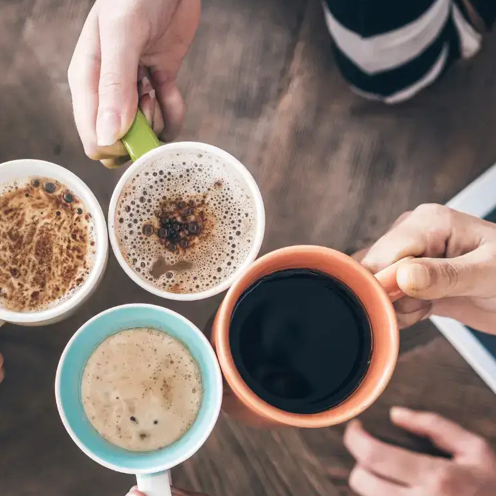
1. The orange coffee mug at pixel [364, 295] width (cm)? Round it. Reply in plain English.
Around 10 cm, I'd say.
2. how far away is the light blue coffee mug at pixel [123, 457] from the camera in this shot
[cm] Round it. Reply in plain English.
Roughly 44 cm.
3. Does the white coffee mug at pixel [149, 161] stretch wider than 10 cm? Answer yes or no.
no
